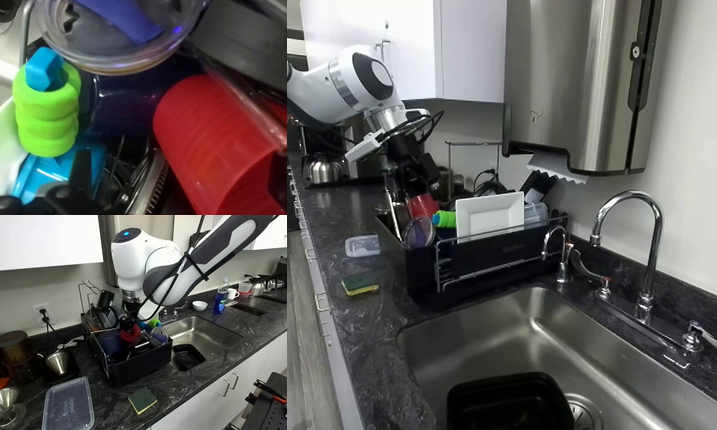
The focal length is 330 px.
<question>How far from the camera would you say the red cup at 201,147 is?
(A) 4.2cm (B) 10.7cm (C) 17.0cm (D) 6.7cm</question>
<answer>(C)</answer>
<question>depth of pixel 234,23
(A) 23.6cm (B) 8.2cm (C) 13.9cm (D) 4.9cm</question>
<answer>(C)</answer>
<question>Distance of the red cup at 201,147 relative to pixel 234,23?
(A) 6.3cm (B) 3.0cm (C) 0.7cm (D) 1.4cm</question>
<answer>(A)</answer>
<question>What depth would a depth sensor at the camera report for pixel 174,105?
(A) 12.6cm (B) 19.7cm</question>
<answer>(B)</answer>
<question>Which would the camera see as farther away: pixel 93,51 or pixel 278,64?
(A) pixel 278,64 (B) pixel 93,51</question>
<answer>(B)</answer>
